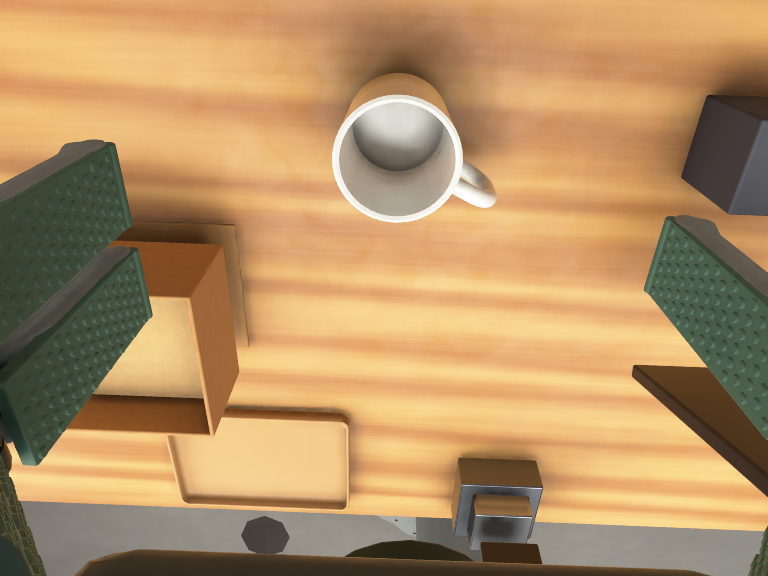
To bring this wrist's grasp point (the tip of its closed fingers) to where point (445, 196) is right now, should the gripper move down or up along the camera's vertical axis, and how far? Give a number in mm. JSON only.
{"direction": "up", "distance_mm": 41}

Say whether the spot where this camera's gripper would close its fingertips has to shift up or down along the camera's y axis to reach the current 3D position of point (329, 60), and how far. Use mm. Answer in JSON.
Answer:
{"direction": "up", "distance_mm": 140}

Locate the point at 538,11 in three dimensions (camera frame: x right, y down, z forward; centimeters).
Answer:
(10.0, -17.8, 35.6)

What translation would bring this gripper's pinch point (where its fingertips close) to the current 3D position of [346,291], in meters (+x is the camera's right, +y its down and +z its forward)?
(-0.035, 0.017, 0.292)

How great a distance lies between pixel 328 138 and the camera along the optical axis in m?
0.401

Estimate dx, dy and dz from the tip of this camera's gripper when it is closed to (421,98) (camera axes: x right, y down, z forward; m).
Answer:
(0.017, -0.091, 0.130)

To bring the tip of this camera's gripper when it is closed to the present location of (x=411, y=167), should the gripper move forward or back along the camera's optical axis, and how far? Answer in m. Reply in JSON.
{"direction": "forward", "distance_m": 0.229}

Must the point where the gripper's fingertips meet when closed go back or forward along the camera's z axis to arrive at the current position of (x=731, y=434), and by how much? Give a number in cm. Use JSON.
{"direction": "forward", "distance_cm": 11.0}

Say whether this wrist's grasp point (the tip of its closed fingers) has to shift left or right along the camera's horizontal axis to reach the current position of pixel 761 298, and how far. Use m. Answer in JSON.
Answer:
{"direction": "right", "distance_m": 0.083}

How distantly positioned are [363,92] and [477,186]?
9.8cm

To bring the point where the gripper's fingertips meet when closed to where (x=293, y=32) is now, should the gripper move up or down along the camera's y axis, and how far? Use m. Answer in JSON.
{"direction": "up", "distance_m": 0.156}

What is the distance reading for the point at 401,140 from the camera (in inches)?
15.53

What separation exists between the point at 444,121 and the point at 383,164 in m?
0.101

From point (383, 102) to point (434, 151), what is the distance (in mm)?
101

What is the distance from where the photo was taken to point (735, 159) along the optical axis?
1.126ft

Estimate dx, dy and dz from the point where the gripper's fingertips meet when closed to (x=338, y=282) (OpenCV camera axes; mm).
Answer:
(-41, 9, 287)

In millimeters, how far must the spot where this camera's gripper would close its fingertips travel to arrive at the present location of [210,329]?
246

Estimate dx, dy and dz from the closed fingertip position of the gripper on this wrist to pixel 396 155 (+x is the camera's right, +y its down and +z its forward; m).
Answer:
(0.006, -0.082, 0.225)

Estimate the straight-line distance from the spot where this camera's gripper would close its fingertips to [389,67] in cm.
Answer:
24.2

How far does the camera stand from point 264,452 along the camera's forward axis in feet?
1.849
